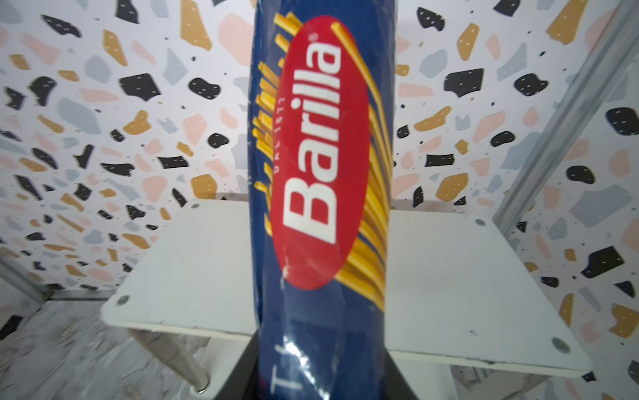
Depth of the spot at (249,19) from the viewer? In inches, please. 11.9
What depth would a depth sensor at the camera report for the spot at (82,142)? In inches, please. 15.7
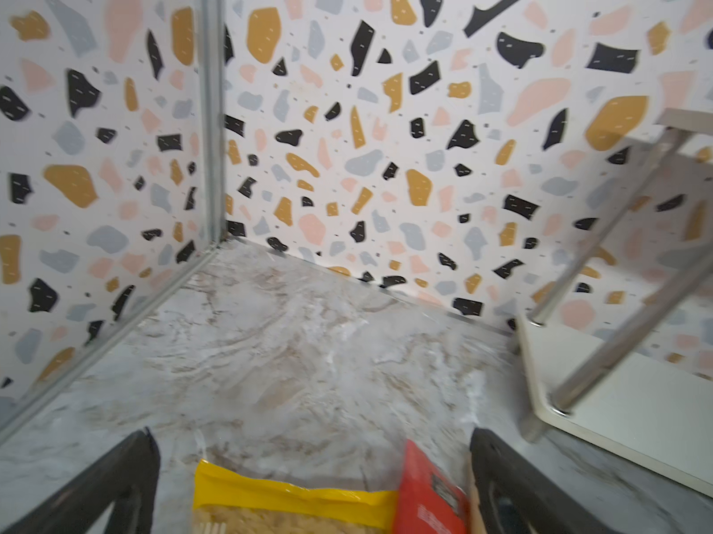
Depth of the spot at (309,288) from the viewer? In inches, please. 20.9
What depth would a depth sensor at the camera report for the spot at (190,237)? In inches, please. 21.7
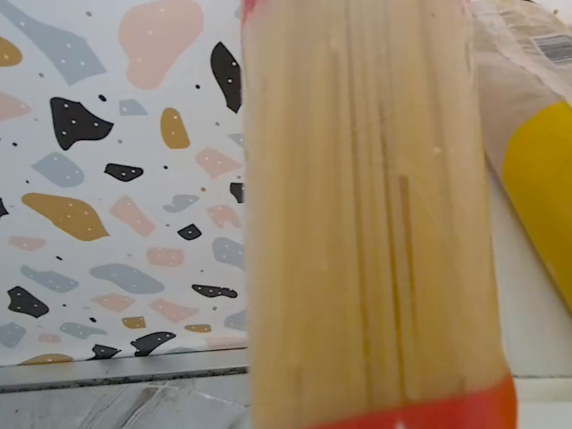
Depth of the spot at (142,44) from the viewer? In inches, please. 14.4
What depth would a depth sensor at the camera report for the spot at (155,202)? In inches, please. 18.1
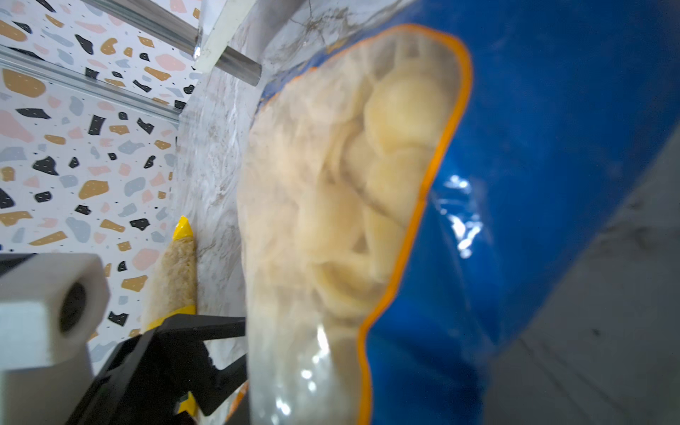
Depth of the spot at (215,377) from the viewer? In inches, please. 6.5
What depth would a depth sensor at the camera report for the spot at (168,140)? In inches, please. 29.0
